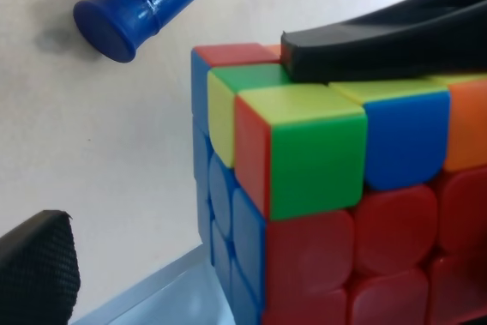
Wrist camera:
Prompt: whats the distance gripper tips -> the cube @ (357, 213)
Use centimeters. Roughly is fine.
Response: about 2cm

